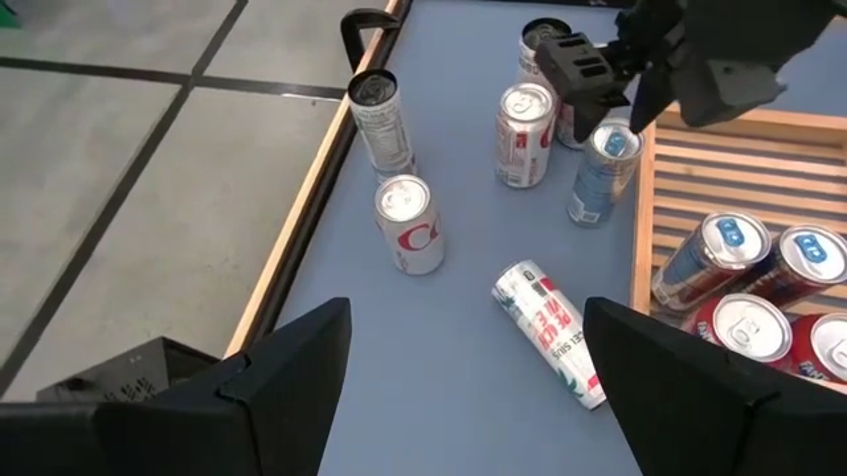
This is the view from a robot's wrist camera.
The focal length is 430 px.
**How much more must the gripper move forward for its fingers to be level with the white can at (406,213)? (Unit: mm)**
309mm

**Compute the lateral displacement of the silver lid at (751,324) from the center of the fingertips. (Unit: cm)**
Right: 24.7cm

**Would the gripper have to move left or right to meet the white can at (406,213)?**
Left

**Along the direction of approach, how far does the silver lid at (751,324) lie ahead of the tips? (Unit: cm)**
20.0cm

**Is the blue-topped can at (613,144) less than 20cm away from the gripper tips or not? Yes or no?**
No

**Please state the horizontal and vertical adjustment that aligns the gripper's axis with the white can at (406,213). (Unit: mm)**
Left: 32mm, then down: 61mm

